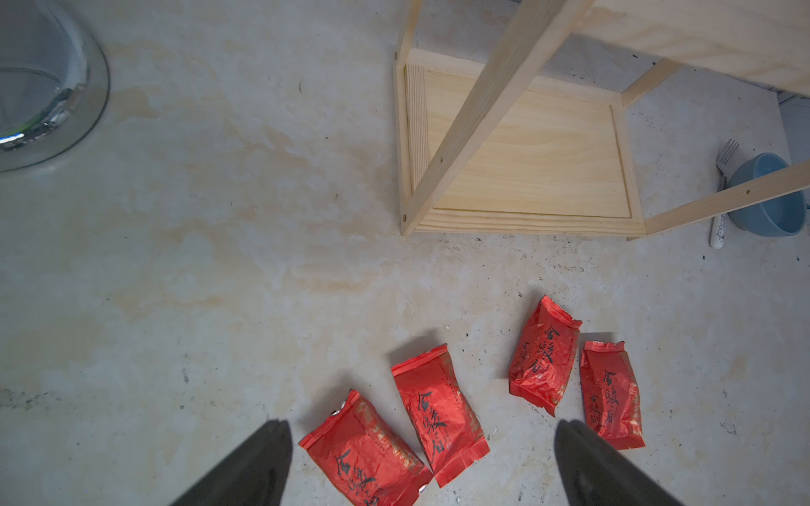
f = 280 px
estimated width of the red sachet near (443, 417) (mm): 51
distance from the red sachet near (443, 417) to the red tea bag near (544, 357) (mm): 109
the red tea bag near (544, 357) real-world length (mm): 93
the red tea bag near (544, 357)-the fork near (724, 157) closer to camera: red tea bag
